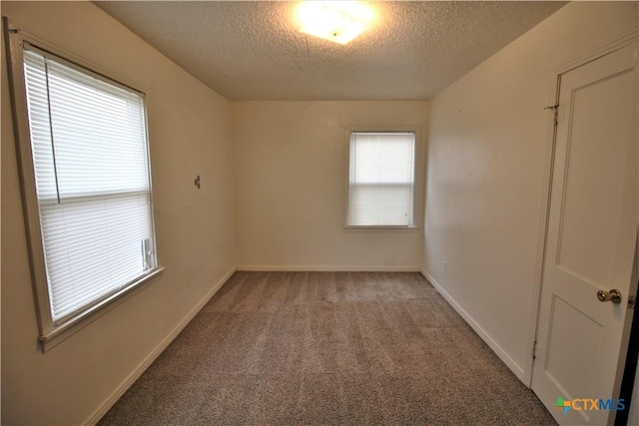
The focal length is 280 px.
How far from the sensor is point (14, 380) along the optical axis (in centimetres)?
120

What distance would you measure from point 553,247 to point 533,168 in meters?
0.53

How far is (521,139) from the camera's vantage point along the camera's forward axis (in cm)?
196

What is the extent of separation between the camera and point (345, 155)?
12.9 feet

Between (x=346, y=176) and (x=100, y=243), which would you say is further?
(x=346, y=176)

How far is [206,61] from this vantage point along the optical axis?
2.46 meters

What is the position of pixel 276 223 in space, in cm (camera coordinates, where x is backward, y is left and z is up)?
(-412, 64, -16)

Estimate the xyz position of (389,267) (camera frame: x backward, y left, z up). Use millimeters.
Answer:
(-4160, -1046, -816)

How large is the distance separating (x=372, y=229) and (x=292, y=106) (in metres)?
2.10

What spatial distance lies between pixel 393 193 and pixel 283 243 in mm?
1783

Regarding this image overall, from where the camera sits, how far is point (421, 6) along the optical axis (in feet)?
5.33

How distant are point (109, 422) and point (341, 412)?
137 centimetres

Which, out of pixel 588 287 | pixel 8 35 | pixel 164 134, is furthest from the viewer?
pixel 164 134

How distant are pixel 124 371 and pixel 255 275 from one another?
219 cm

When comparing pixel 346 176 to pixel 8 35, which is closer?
pixel 8 35

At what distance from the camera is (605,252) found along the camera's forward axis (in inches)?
52.7

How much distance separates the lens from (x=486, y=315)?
7.92 feet

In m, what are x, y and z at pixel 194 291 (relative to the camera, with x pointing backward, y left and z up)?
(-2.88, 1.29, -0.81)

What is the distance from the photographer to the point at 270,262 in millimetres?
4195

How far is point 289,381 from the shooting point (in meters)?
1.96

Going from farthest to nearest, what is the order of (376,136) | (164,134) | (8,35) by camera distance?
(376,136)
(164,134)
(8,35)

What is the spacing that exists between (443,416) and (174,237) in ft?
7.91

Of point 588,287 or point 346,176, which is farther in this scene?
point 346,176
